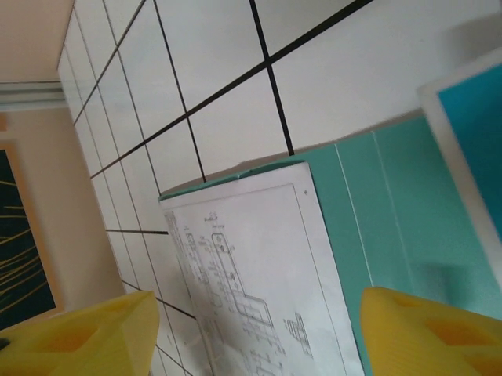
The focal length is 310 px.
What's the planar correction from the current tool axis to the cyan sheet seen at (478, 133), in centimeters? 7 centimeters right, 5 centimeters up
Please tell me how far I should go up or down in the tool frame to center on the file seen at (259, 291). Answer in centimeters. 9 centimeters down
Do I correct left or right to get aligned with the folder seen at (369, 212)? Right
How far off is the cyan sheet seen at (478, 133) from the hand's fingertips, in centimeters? About 9 centimeters
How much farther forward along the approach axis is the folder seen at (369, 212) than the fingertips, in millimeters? About 53 millimeters
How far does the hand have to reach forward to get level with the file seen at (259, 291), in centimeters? About 10 centimeters
